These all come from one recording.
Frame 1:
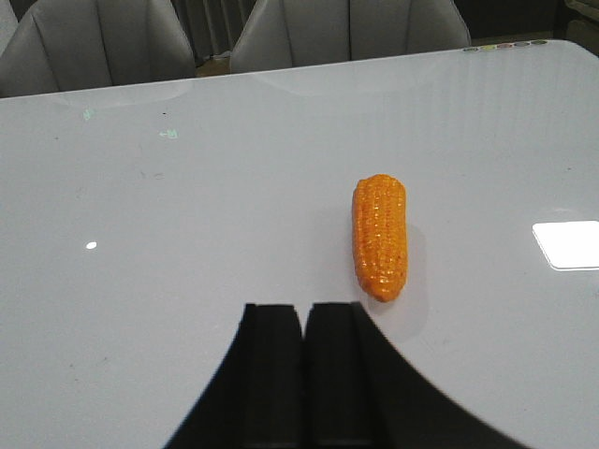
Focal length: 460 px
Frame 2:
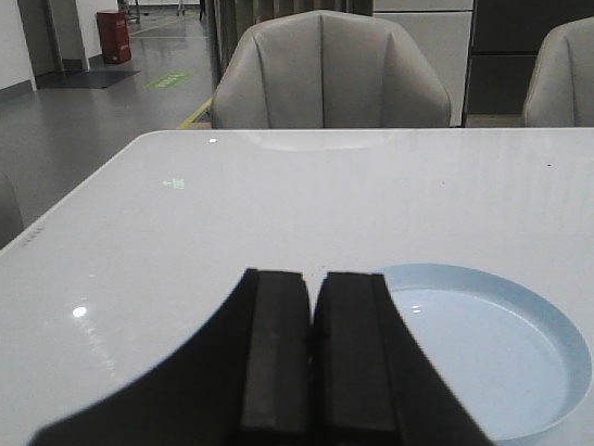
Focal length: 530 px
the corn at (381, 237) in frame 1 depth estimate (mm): 339
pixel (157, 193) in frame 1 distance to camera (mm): 518
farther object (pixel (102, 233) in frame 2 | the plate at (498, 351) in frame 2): pixel (102, 233) in frame 2
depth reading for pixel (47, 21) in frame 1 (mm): 1141
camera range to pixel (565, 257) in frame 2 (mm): 499
